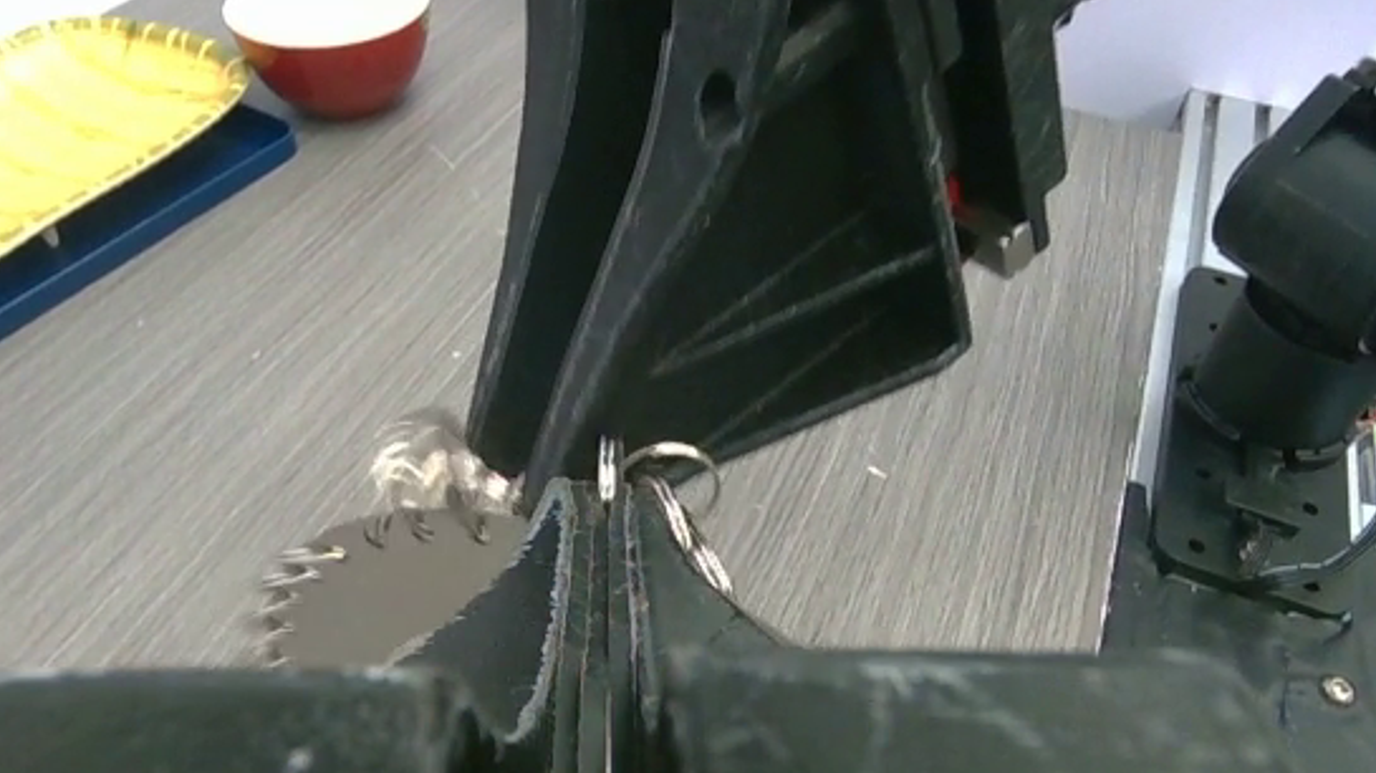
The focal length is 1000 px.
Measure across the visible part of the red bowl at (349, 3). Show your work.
True span ≈ 10.2 cm
Edges: (236, 37), (425, 37)
Apparent span = 425 − 236 = 189 px
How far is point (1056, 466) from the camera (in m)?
0.414
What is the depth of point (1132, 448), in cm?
42.2
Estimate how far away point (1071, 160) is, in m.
0.583
